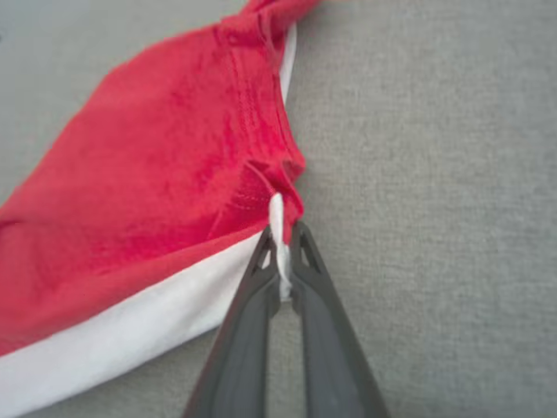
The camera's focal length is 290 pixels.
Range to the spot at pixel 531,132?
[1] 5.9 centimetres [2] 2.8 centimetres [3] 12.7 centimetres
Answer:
3
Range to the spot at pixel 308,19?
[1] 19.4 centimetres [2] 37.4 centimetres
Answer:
1
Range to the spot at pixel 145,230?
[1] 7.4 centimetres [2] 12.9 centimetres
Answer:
2
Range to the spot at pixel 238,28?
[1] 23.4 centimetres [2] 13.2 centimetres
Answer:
2
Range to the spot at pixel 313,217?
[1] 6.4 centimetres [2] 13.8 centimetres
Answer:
2
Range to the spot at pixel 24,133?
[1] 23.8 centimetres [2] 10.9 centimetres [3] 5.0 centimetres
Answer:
1
